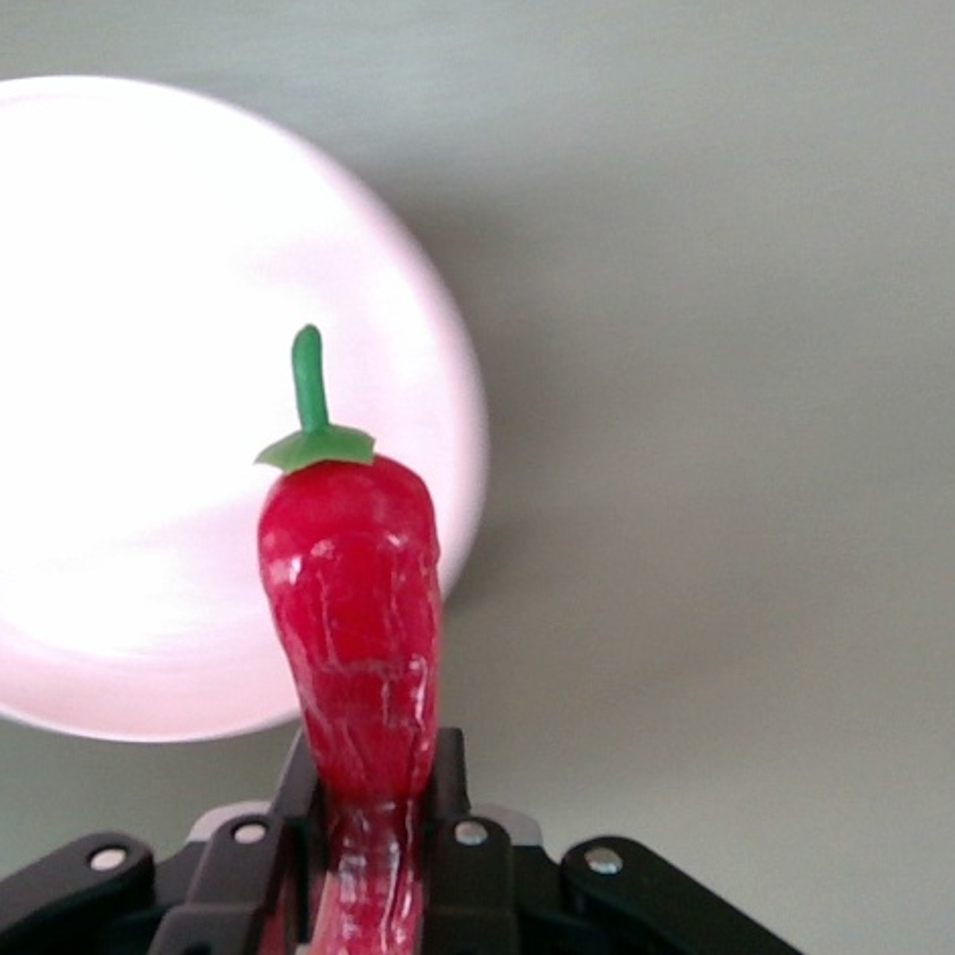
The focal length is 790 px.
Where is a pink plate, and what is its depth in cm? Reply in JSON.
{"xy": [19, 386], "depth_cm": 22.9}
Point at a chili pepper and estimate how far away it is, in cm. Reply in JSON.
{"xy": [357, 631], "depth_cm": 12.6}
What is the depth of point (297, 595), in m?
0.126
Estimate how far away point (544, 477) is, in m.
0.263
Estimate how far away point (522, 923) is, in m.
0.104
